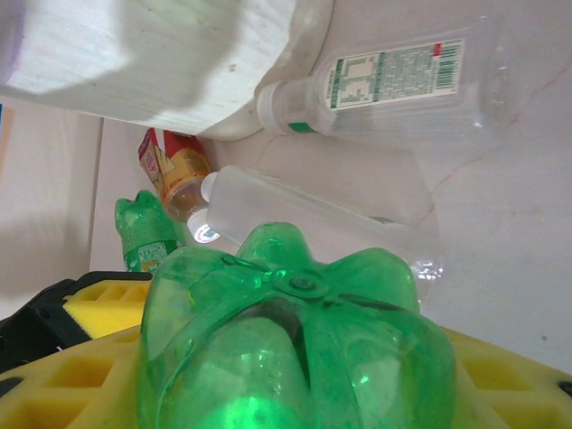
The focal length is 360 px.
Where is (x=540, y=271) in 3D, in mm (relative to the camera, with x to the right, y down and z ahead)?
(132, 29, 183)

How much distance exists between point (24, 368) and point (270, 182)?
19.8cm

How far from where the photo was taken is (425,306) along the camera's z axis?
22.0 centimetres

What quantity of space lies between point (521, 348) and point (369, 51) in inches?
7.03

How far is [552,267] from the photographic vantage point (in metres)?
0.180

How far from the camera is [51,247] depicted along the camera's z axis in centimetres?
59.9

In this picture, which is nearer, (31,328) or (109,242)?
(31,328)

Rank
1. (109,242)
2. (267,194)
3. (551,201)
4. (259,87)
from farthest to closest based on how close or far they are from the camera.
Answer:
(109,242) > (259,87) > (267,194) > (551,201)

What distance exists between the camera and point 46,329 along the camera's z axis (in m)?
0.160

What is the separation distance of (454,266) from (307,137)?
0.151 meters

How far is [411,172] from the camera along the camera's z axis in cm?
23.4

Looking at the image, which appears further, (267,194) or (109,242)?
(109,242)

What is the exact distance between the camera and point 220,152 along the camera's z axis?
373 millimetres

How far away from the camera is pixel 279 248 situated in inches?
3.26

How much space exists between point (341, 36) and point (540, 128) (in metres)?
0.163

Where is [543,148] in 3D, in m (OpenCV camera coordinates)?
(0.136, -0.035, 0.187)

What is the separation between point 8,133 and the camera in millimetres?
549

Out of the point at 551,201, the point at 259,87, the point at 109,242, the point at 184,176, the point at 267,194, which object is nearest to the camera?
the point at 551,201

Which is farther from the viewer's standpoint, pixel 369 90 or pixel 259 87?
pixel 259 87

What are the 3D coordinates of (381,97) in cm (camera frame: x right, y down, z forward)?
(5.1, -6.2, 18.8)

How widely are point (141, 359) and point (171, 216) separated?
0.286m

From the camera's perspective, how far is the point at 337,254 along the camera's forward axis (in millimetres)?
225

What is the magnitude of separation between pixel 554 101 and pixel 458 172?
0.189 feet
